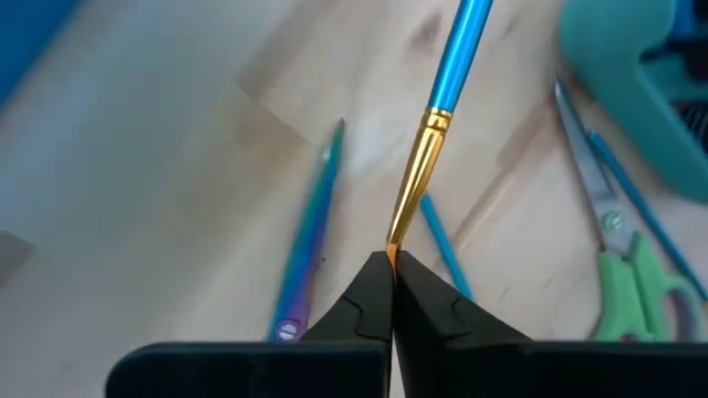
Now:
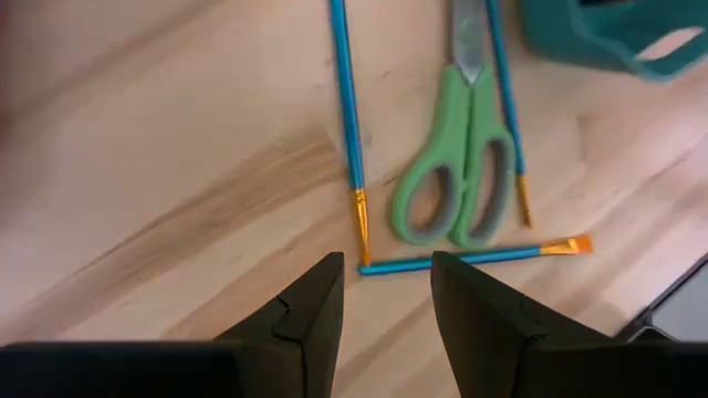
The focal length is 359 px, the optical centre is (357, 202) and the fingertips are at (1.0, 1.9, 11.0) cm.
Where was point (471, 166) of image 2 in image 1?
[653, 321]
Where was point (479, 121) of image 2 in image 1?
[648, 283]
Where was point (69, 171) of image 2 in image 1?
out of view
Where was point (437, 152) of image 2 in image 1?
[616, 325]
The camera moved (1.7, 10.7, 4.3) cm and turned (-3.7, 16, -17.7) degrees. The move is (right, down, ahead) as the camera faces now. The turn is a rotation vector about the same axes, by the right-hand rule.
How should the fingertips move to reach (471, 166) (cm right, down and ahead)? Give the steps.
Same point in image 1: (653, 321)
Lens distortion: small
Without the rotation = (653, 321) rotated by (3.7, -16, 17.7) degrees = (474, 337)
Disparity in y = 337 - 166 = 171 px
Pixels from centre = 337 - 202 = 135 px
Depth = (focal length · move down - pixels from centre · move ahead) / disparity = (359 · 10.7 - 135 · 4.3) / 171 = (3841.3 - 580.5) / 171 = 3260.8 / 171 = 19.1 cm
Right of the camera = (x - centre x) · depth / focal length = (471 - 357) · 19.1 / 359 = 6.1 cm
Down from the camera = (y - centre y) · depth / focal length = (166 - 202) · 19.1 / 359 = -1.9 cm
From the fingertips = (right, down, depth) - fingertips = (6.1, -1.9, 19.1) - (1.0, 1.9, 11.0) = (5.1, -3.8, 8.1) cm
Between the fingers? no
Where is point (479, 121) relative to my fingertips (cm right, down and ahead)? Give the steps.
Same point in image 1: (648, 283)
Lens distortion: small
Without the rotation = (648, 283) rotated by (3.7, -16, 17.7) degrees = (481, 306)
Disparity in y = 306 - 121 = 185 px
Pixels from centre = 306 - 202 = 104 px
Depth = (focal length · move down - pixels from centre · move ahead) / disparity = (359 · 10.7 - 104 · 4.3) / 185 = (3841.3 - 447.2) / 185 = 3394.1 / 185 = 18.3 cm
Right of the camera = (x - centre x) · depth / focal length = (479 - 357) · 18.3 / 359 = 6.2 cm
Down from the camera = (y - centre y) · depth / focal length = (121 - 202) · 18.3 / 359 = -4.1 cm
From the fingertips = (right, down, depth) - fingertips = (6.2, -4.1, 18.3) - (1.0, 1.9, 11.0) = (5.2, -6.0, 7.3) cm
Between the fingers? no
